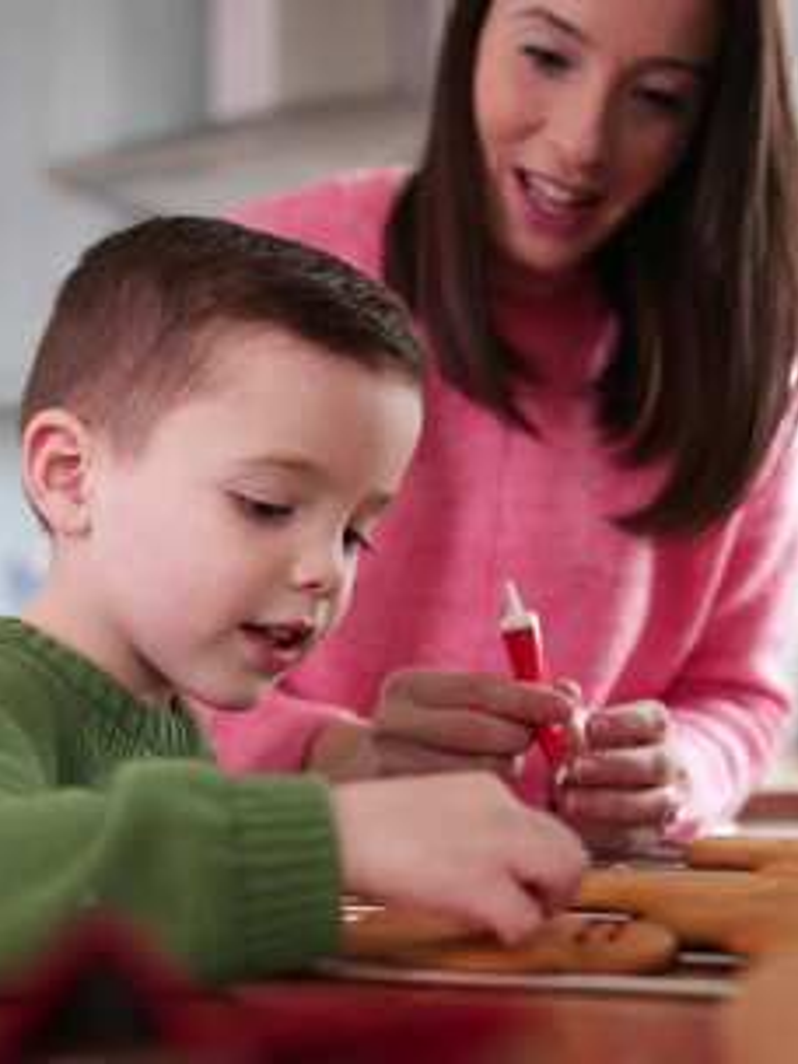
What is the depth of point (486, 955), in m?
0.569
